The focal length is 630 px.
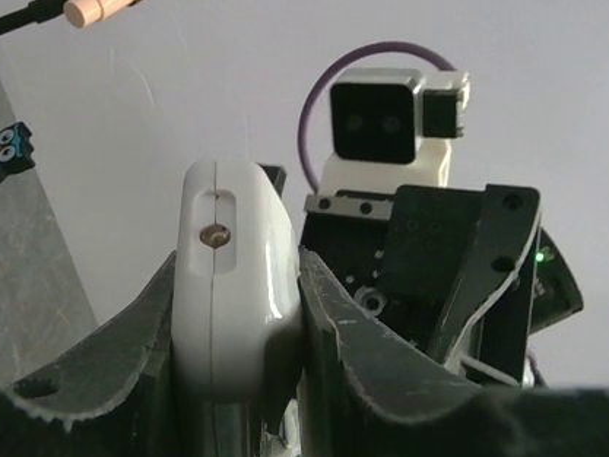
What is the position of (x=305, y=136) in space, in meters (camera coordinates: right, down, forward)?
(0.000, -0.126, 0.853)

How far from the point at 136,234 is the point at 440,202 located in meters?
0.636

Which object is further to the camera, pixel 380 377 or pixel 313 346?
pixel 313 346

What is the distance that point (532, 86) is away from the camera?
34.24 inches

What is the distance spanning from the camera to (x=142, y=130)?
0.841 m

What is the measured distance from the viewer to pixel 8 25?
0.561 metres

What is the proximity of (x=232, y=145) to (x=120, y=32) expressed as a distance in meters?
0.221

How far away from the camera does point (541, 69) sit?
86.9cm

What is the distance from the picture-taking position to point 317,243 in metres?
0.301

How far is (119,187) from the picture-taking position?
33.10 inches

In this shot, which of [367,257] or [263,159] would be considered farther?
[263,159]

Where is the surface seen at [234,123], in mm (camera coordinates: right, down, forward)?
(-97, -144, 849)

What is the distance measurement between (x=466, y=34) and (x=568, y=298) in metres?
0.614

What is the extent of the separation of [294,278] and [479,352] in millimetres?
153

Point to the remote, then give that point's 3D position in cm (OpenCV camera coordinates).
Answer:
(235, 259), at (-1.1, 0.5, 10.2)

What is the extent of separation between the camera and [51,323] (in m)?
0.644

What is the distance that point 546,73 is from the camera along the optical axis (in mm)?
870

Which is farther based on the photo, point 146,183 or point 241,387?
point 146,183
